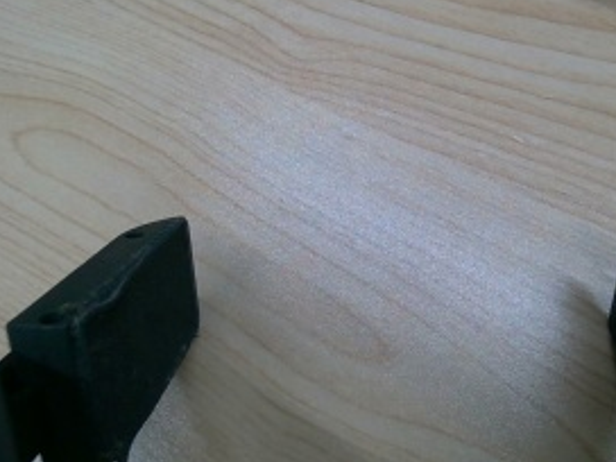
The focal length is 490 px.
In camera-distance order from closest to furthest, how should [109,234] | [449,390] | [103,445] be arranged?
[103,445]
[449,390]
[109,234]

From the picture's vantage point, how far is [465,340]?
0.314 feet

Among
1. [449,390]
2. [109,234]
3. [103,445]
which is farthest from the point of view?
[109,234]

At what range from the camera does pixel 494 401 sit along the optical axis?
90mm

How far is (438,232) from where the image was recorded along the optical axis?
0.107 metres

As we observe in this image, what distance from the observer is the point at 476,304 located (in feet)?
0.324

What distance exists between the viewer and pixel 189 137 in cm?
12.4

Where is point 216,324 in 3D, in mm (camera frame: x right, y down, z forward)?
(-18, 19, 102)

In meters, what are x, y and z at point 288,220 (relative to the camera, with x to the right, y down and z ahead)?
(-0.004, -0.002, 0.111)

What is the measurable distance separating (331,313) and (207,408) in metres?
0.030

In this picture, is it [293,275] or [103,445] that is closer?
[103,445]

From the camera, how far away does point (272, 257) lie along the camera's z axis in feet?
0.354

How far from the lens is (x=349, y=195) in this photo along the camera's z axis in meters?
0.113

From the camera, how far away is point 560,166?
0.111m

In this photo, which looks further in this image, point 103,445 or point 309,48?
point 309,48

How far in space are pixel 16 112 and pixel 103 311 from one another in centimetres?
9.2

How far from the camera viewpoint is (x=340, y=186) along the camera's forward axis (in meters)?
0.114

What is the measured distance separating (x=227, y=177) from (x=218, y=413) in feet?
0.171

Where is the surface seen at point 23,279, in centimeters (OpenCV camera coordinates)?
(-6.0, 1.0, 11.1)

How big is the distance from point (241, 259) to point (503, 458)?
0.065m

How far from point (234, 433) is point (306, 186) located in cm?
5.4

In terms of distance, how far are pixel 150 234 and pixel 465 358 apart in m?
0.062
